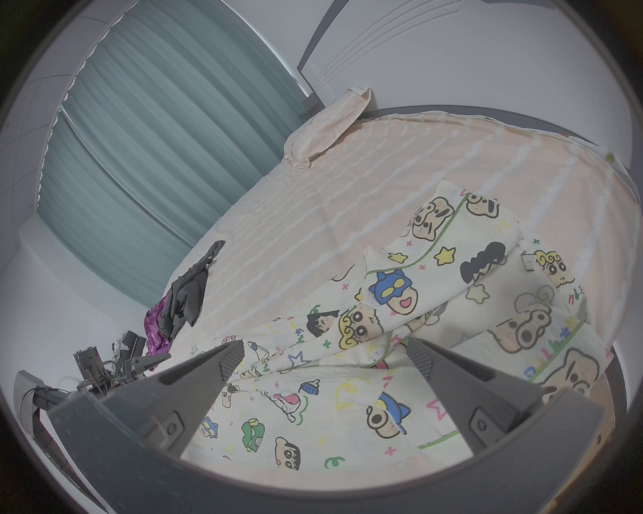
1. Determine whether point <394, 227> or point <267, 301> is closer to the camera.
Of point <394, 227> and point <267, 301>, the one in front from the camera's view is point <394, 227>.
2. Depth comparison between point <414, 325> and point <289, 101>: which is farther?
Out of point <414, 325> and point <289, 101>, the one further from the camera is point <289, 101>.
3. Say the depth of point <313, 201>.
The camera sees point <313, 201> at a depth of 40.2 cm.
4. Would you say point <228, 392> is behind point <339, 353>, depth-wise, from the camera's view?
Yes.
